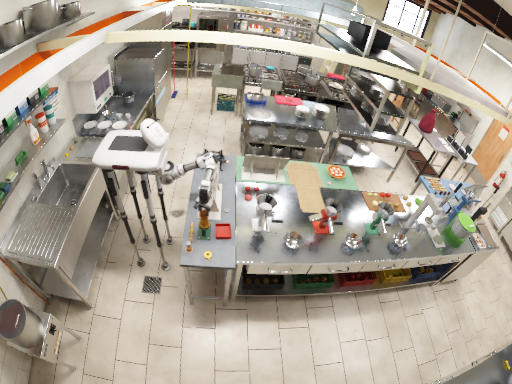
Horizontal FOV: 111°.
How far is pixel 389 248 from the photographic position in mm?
2142

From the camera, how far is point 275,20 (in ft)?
19.91

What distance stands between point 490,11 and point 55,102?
22.857 ft

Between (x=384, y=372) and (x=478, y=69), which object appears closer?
(x=384, y=372)

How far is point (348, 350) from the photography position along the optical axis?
2.24 metres

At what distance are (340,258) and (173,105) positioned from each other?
4542mm

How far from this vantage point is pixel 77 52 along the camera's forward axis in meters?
1.33

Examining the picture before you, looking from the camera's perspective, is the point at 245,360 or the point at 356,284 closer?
the point at 245,360

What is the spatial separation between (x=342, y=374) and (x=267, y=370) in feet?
2.46

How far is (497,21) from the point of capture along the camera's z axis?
9.159 feet

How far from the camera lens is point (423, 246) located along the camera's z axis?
2.21 meters

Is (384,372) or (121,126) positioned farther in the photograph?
(121,126)

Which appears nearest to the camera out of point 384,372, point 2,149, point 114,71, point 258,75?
point 2,149

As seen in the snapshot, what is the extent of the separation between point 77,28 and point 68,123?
113.6 centimetres

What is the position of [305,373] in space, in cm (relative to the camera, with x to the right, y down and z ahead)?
(46.5, 170.4, 205.0)

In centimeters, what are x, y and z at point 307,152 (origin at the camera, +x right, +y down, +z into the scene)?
(83.2, -63.8, 418.6)

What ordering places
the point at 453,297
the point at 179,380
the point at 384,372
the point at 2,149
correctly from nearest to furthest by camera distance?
the point at 2,149 → the point at 179,380 → the point at 384,372 → the point at 453,297

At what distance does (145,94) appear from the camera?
11.495 feet

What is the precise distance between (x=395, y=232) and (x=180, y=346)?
2.30 m

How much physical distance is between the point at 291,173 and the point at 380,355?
86.06 inches

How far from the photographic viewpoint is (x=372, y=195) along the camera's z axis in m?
2.59

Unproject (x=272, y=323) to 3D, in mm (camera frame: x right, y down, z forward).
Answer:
(163, 1300, 2392)

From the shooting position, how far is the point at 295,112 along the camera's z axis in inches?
141.74
